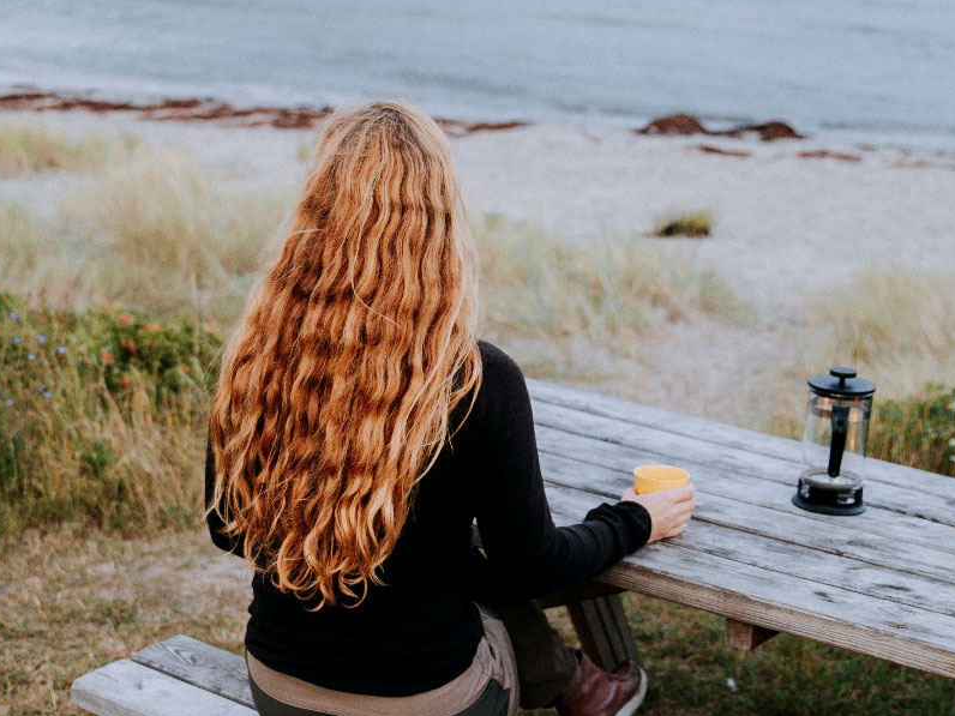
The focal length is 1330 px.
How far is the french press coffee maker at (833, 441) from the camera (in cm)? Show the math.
Edge pixels: (842, 369), (826, 511)
Real size ≈ 31.0 cm
Apparent size = √((842 − 826)² + (511 − 369)²) = 143 px
Distance from the camera = focal length × real size ÷ apparent size = 1330 × 31.0 ÷ 143 = 288.3 cm
